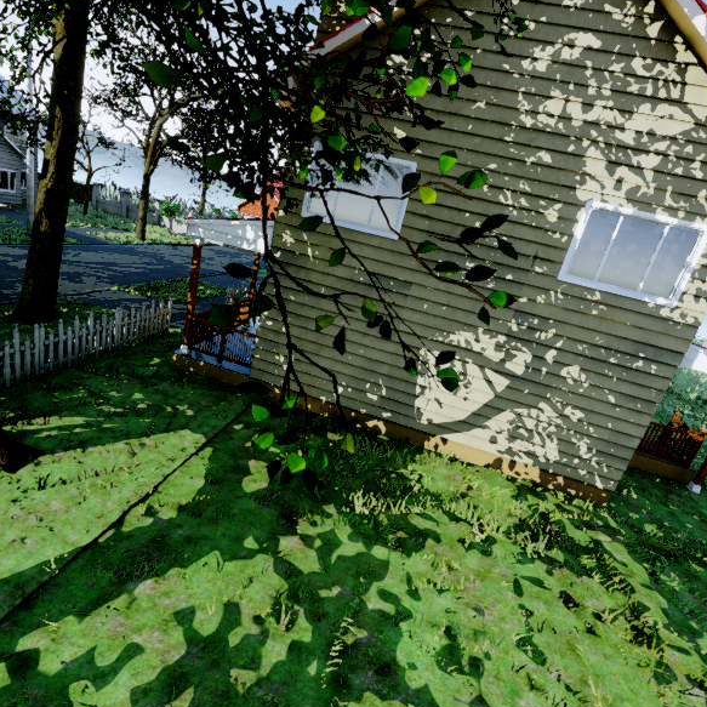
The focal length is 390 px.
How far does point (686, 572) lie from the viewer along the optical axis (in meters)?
6.72

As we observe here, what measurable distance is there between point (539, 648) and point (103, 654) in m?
4.69

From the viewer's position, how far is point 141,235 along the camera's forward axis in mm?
26534

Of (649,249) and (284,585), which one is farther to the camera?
(649,249)

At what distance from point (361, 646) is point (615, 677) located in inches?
119

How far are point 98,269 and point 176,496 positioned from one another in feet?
50.4

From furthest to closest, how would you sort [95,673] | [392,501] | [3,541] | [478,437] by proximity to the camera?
[478,437]
[392,501]
[3,541]
[95,673]

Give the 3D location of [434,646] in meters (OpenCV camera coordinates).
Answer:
(0.90, 3.27, 4.43)

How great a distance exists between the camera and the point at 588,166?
21.5ft

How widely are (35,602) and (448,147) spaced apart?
8391mm

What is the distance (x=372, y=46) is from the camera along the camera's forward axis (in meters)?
6.67

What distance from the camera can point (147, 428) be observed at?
6.81 metres

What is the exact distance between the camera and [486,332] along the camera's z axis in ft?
25.0

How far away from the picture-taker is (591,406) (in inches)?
299

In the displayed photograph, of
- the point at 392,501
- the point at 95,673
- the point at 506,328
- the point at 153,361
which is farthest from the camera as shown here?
the point at 153,361

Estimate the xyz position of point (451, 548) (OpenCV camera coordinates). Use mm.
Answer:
(1462, 2920, 5913)

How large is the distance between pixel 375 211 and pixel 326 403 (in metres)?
4.19

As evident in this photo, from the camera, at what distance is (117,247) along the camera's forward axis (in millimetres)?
22330

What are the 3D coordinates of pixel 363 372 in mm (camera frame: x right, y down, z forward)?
(195, 409, 8345)

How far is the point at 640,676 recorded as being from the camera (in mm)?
4725

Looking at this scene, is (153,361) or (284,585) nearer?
(284,585)

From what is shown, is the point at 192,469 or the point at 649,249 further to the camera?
the point at 649,249

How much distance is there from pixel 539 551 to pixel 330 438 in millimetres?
4079
